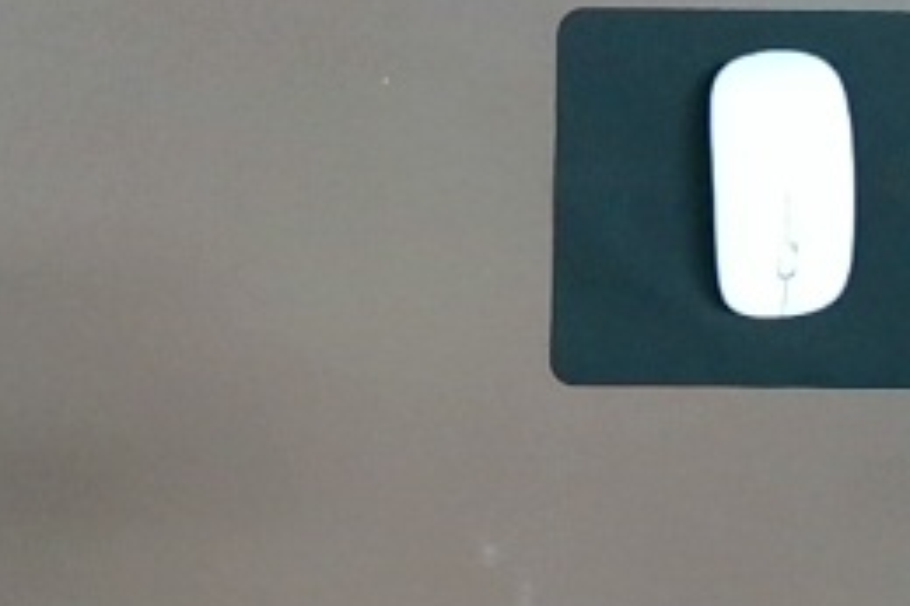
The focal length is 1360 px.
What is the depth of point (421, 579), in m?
0.61
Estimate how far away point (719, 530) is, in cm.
60.4
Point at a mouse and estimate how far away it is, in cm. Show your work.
Position in the image: (785, 183)
Edges: (777, 50), (788, 316)
Apparent size = sqrt((788 - 777)^2 + (316 - 50)^2) = 266 px
True size: about 11.3 cm
Depth = focal length * true size / apparent size = 1360 * 11.3 / 266 = 57.8 cm
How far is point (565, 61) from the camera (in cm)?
57.3
